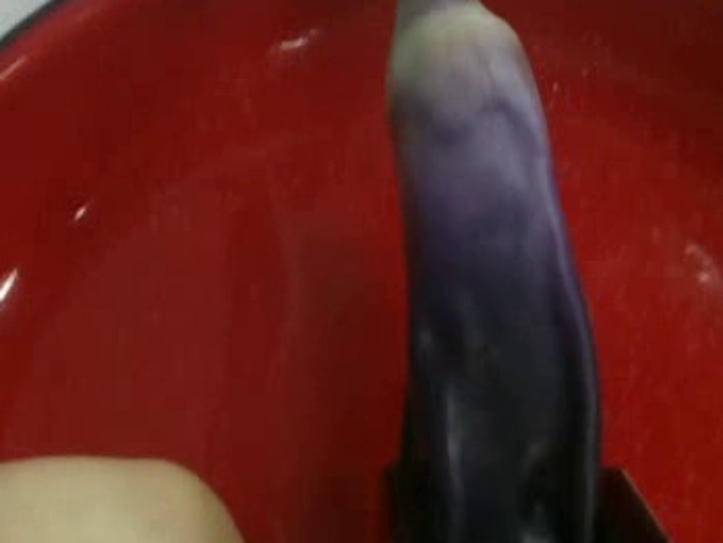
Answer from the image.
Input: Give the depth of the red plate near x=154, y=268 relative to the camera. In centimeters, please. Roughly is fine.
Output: 27 cm from the camera.
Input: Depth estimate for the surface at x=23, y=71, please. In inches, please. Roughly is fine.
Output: Depth: 10 in.
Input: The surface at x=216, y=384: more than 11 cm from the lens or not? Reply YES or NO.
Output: YES.
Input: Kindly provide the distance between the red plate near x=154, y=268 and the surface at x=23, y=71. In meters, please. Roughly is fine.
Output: I get 0.05 m.
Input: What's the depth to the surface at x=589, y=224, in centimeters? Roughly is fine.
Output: Estimated at 27 cm.
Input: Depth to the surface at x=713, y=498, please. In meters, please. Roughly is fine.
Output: Depth: 0.25 m.
